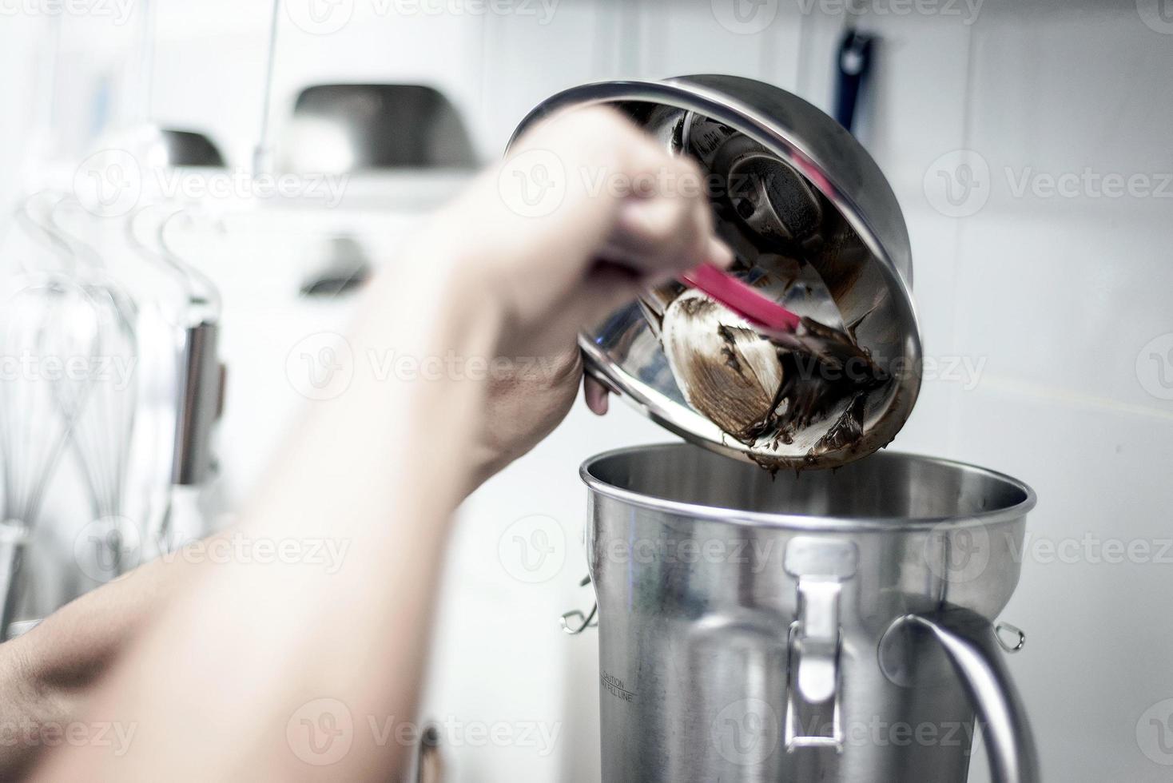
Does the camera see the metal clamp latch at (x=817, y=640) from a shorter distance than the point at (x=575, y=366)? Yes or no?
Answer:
Yes
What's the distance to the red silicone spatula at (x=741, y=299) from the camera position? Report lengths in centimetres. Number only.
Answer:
64.2
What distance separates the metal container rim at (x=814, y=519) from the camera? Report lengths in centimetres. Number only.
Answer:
55.9
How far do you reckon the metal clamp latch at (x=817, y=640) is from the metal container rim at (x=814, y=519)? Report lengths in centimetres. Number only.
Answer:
5.1
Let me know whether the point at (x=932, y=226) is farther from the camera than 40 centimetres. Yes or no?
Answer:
Yes
